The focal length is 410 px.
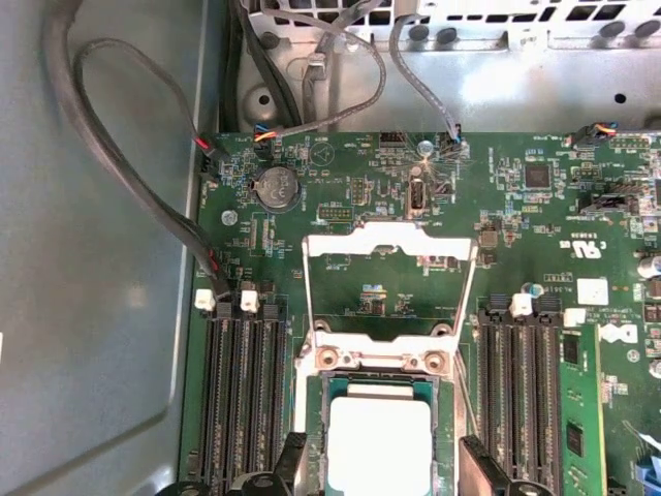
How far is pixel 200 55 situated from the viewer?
0.207 metres

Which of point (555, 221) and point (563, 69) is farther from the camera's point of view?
point (563, 69)

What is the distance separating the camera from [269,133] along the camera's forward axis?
18.5 centimetres

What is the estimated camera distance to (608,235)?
0.185 meters

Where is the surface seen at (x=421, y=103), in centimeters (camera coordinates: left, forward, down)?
(-4.8, 21.7, -7.8)

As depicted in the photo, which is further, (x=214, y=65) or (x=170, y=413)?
(x=214, y=65)

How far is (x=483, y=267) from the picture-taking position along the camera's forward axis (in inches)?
7.39

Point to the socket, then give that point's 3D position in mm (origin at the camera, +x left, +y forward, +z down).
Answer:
[380,444], at (-21, 173, 81)

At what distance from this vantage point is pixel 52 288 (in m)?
0.113

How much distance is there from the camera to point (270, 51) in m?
0.232

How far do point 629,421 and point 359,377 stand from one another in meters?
0.117

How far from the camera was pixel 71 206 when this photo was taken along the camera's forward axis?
119 millimetres

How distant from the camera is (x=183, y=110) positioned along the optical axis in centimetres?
16.5

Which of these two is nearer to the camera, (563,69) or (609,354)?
(609,354)

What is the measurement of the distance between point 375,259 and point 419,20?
0.127 metres

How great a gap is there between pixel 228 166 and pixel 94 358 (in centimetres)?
10.9

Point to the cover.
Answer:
(390, 240)

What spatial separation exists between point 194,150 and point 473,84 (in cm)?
14.8

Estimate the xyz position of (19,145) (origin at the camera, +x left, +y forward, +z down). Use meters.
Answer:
(0.077, 0.101, -0.026)
